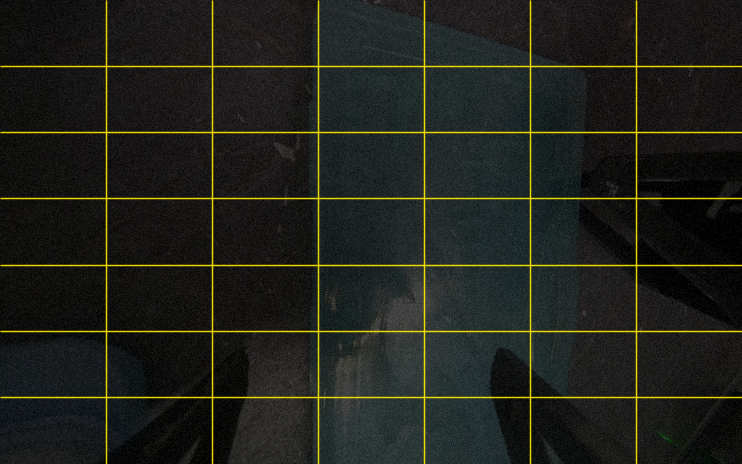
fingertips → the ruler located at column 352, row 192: 6.7 centimetres
